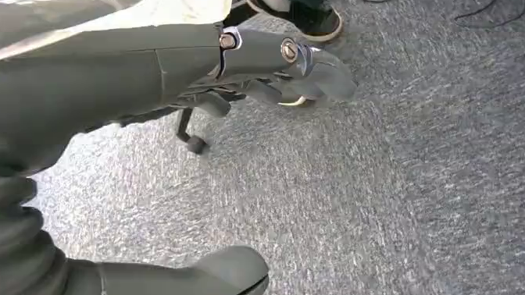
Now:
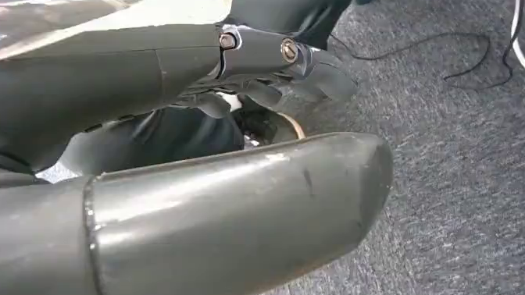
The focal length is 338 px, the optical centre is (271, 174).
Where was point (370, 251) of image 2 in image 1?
[372, 194]
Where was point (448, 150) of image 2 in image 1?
[454, 92]
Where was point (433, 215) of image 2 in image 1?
[437, 157]
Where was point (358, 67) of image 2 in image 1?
[365, 11]
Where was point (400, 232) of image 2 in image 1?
[403, 174]
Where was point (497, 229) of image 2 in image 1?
[500, 168]
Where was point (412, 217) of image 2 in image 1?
[415, 160]
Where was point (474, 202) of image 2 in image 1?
[478, 143]
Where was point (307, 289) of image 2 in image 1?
[309, 231]
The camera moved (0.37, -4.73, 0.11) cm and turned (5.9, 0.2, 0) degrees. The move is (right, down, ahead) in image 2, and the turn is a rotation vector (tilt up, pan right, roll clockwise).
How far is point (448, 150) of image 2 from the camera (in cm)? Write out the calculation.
Same point in image 1: (454, 92)
Lens distortion: small
Corrected for the turn = (454, 92) rotated by (-5.9, -0.2, 0) degrees = (449, 128)
Disparity in y = 128 − 150 = -22 px
Pixels from centre = 128 − 174 = -46 px
Depth = (focal length × move down − pixels from centre × move ahead) / disparity = (338 × (-4.73) − (-46) × 0.11) / (-22) = (-1598.74 − (-5.06)) / (-22) = -1593.68 / (-22) = 72.4 cm
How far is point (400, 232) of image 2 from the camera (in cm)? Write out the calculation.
Same point in image 1: (403, 174)
Lens distortion: small
Corrected for the turn = (403, 174) rotated by (-5.9, -0.2, 0) degrees = (402, 209)
Disparity in y = 209 − 232 = -23 px
Pixels from centre = 209 − 174 = 35 px
Depth = (focal length × move down − pixels from centre × move ahead) / disparity = (338 × (-4.73) − 35 × 0.11) / (-23) = (-1598.74 − 3.85) / (-23) = -1602.59 / (-23) = 69.7 cm
